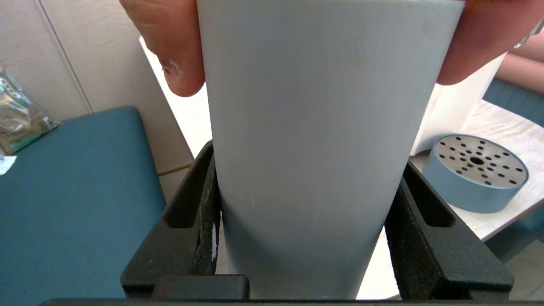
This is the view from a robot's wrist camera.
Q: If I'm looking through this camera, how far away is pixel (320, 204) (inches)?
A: 3.1 inches
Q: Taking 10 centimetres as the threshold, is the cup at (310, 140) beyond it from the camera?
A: no
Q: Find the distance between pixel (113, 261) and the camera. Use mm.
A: 622 millimetres
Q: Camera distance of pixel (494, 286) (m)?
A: 0.065 metres
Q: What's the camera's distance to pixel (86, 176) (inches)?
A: 33.2 inches
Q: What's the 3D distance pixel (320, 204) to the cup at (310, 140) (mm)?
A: 21 millimetres
